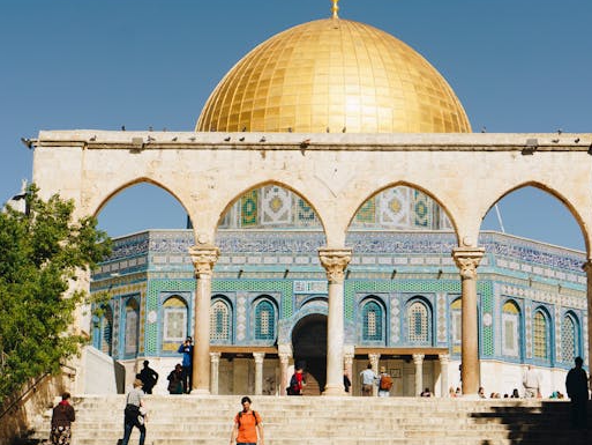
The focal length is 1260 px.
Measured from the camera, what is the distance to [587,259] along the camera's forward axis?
20.1 meters

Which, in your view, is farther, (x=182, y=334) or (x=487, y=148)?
(x=182, y=334)

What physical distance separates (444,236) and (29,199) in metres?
17.7

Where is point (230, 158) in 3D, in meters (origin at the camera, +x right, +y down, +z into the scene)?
(-1.07, -1.03, 20.44)

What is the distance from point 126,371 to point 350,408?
1803 cm

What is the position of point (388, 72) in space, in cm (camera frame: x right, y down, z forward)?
(238, -387, 3245)

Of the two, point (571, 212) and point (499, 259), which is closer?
point (571, 212)

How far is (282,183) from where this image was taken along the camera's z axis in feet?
66.6

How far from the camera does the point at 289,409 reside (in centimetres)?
1668

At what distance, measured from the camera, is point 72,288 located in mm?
20009

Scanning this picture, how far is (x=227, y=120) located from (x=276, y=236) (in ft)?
12.1

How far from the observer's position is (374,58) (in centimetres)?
3274

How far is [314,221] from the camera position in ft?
113

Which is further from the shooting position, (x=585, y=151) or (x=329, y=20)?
(x=329, y=20)

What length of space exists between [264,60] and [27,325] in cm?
1828

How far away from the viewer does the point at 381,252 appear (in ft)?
111

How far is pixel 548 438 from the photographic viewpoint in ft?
50.3

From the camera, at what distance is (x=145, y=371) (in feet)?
64.6

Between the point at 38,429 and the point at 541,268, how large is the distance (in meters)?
21.5

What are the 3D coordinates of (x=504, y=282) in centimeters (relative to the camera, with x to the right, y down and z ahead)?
(569, 163, 3411)

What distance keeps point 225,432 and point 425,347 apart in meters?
17.6
